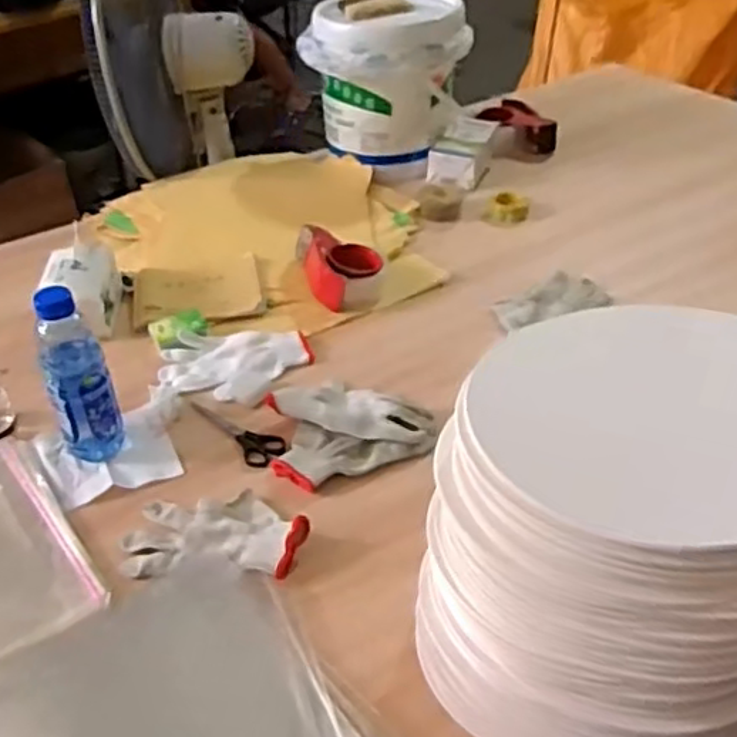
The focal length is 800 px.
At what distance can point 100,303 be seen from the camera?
1.053 metres

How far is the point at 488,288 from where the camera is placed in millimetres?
1160

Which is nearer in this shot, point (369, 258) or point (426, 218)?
point (369, 258)

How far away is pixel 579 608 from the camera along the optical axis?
0.510m

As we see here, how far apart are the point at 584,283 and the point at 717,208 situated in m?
0.327

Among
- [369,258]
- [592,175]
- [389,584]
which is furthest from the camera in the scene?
[592,175]

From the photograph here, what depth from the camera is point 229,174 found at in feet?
4.750

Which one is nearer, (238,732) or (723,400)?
(723,400)

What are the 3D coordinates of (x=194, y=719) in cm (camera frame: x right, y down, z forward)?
(-14.6, 29.4, 62.8)

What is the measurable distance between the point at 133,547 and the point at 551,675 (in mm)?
435

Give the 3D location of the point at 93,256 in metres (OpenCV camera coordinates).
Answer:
(-0.383, -0.153, 1.104)

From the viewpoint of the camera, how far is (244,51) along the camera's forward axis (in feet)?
4.697

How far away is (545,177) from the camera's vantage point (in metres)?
1.439

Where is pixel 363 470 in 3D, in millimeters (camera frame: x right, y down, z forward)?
(-7, 112, 866)

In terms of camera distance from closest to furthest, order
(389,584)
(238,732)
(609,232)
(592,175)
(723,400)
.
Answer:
(723,400) < (238,732) < (389,584) < (609,232) < (592,175)

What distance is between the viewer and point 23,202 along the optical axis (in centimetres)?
211.4

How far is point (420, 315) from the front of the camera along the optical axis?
1.118 m

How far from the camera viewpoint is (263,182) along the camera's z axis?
140.3 cm

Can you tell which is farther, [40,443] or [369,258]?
[369,258]

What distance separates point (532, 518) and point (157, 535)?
0.426 m

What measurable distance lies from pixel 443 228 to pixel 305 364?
39.9 cm

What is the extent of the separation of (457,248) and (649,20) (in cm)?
143.5

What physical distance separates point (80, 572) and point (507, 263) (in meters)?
0.766
